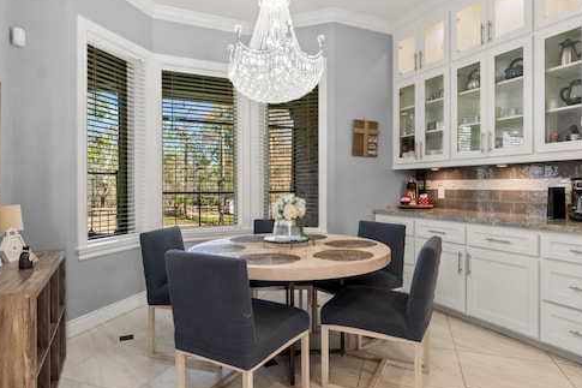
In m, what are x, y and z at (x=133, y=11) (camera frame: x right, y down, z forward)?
(-1.43, -1.66, 3.62)

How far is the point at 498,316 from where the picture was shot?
300 centimetres

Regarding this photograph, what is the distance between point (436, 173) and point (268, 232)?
79.8 inches

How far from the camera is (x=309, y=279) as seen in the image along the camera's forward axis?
6.50 ft

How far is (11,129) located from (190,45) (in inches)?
74.9

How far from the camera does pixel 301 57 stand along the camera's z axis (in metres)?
2.69

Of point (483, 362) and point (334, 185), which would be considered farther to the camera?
point (334, 185)

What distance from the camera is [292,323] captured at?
2037 mm

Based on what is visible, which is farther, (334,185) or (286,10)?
(334,185)

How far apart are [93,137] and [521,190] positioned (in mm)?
3661

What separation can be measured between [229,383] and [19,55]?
104 inches

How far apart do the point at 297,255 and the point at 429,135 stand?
2.33m

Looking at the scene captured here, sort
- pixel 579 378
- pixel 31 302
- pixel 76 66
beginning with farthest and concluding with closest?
pixel 76 66, pixel 579 378, pixel 31 302

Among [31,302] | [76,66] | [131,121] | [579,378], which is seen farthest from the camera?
[131,121]

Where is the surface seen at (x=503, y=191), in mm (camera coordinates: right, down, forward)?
(1920, -23, 3636)

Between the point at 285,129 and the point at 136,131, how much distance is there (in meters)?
1.51

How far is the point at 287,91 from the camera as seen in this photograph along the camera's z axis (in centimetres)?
281

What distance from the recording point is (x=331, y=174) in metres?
4.07

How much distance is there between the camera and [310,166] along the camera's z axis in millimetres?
4221

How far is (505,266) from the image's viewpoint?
294 centimetres

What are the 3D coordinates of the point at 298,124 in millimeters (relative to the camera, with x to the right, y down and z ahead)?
(77, -744, 4279)

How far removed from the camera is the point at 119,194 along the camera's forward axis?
359 cm
